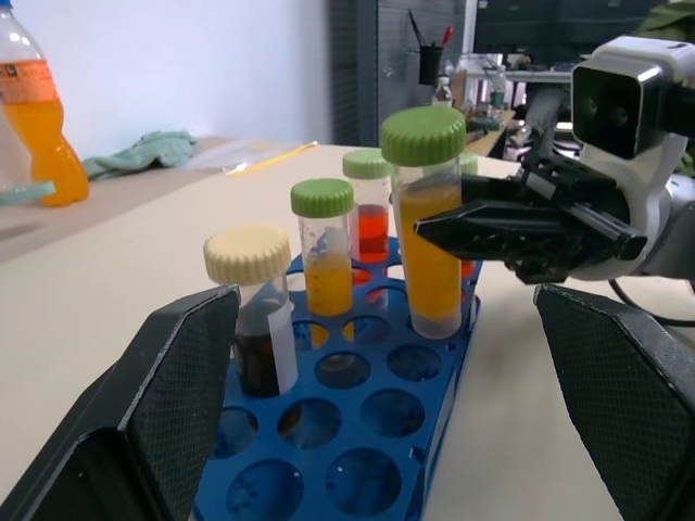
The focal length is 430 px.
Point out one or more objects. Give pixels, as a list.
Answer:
- pen cup [433,64]

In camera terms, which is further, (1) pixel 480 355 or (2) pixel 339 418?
(1) pixel 480 355

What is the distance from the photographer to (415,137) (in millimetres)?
163

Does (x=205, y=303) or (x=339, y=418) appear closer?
(x=205, y=303)

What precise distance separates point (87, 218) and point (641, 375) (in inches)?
23.41

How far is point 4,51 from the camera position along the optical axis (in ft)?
1.598

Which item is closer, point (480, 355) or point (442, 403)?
point (442, 403)

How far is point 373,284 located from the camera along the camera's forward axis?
0.896 feet

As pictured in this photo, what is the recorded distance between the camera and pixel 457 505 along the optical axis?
18.8cm

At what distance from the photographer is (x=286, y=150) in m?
0.788

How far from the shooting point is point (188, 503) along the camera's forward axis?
0.070 m

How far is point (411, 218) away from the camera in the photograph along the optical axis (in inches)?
7.48

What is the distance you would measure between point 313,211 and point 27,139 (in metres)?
0.518

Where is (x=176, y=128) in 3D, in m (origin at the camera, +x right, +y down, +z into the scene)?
(-0.335, -0.262, 0.826)

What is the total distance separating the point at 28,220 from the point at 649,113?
62.9 cm

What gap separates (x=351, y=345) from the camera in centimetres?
22.2

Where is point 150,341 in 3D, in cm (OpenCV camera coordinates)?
(-3.2, 1.3, 6.9)

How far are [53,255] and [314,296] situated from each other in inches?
13.63
